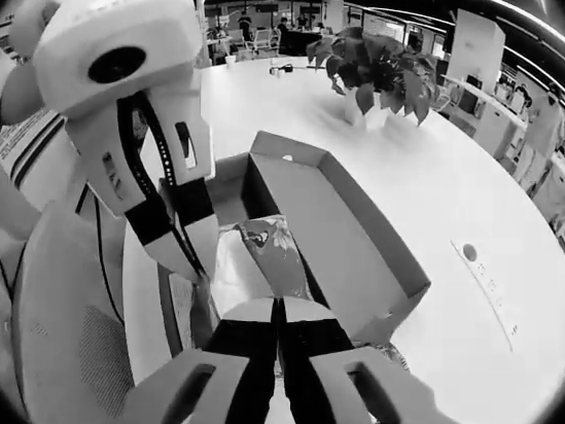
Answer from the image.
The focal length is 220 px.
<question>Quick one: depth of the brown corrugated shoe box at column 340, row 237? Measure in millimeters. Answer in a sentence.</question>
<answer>It's 282 millimeters away.</answer>
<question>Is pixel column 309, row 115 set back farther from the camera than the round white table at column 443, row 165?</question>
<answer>yes</answer>
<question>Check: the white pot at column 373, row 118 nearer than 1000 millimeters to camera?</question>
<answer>yes</answer>
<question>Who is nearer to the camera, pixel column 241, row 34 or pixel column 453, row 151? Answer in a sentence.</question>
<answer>Pixel column 453, row 151 is closer to the camera.</answer>
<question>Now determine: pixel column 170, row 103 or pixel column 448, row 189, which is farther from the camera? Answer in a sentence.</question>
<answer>My answer is pixel column 448, row 189.</answer>
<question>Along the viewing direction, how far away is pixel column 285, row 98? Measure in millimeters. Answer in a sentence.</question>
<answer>The depth is 715 millimeters.</answer>
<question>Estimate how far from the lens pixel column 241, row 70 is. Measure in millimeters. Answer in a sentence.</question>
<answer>I'd estimate 1064 millimeters.</answer>
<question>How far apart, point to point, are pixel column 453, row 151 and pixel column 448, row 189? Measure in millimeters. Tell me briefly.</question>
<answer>approx 240 millimeters</answer>
